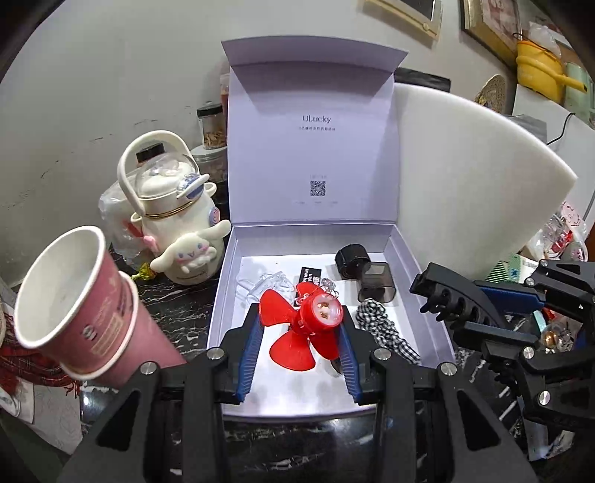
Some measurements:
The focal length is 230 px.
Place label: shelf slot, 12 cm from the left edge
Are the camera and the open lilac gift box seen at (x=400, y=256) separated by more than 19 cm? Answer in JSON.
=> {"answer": true}
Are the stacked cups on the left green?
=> No, the stacked cups on the left are pink.
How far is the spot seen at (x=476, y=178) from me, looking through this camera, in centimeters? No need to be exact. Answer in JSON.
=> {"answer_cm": 18}
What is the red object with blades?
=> A small fan or propeller
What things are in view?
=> Open box, red fan, kettle, stacked cups, jars, yellow pot, black gripper
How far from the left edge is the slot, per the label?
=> 12 cm
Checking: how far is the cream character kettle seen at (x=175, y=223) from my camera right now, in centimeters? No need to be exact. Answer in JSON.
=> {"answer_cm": 21}
